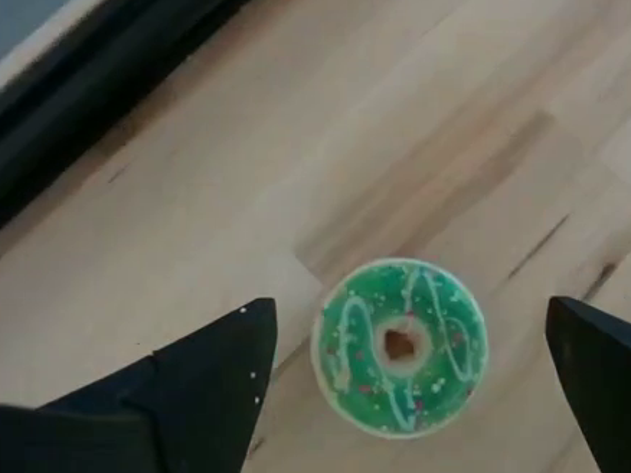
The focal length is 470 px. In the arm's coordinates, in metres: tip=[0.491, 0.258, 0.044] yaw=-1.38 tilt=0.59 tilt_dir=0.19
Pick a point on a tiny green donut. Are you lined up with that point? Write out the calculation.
Tiny green donut: at (401, 341)
Spot straight below the gripper: (410, 325)
Offset right in the image ≈ -0.003 m
Offset up in the image ≈ -0.005 m
Image right, in the arm's axes = (cos(yaw), sin(yaw)) = (cos(-1.38), sin(-1.38)) = (0.190, -0.982)
Image up, in the arm's axes = (-sin(yaw), cos(yaw)) = (0.982, 0.190)
Move = offset right × image right + offset up × image up = -0.003 × (0.190, -0.982) + (-0.005) × (0.982, 0.190) = (-0.005, 0.002) m
Target = tip + move = (0.491, 0.258) + (-0.005, 0.002) = (0.486, 0.260) m
Distance to move = √((-0.005)² + 0.002²) = 0.005 m
Lined up (within 0.02 m)? 0.005 < 0.02, so yes
